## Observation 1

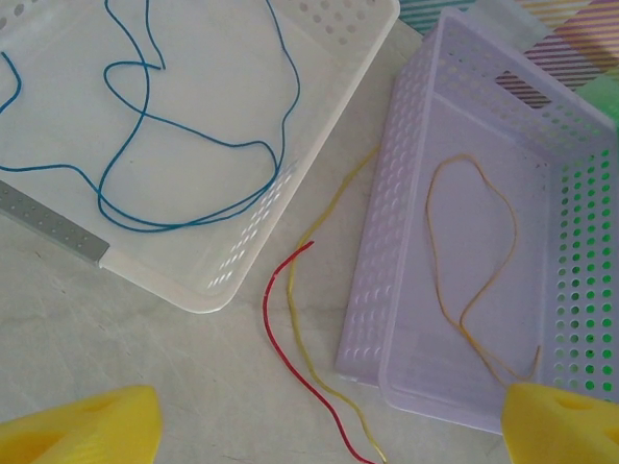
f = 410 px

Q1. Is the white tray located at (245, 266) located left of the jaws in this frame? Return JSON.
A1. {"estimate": true}

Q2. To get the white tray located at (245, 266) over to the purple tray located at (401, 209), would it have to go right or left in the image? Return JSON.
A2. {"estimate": "right"}

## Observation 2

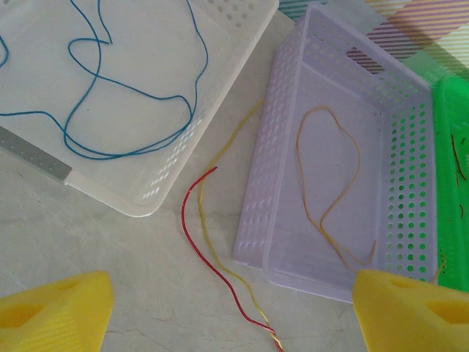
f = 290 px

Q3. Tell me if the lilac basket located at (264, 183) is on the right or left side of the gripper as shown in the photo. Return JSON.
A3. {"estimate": "right"}

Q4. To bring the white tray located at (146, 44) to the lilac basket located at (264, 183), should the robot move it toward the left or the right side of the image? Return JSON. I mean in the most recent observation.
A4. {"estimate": "right"}

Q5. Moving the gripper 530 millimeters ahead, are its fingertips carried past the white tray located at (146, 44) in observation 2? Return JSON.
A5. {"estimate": true}

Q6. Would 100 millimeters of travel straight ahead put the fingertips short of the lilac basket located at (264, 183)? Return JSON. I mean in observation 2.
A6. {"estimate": true}

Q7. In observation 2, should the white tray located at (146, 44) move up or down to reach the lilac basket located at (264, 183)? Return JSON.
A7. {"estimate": "down"}

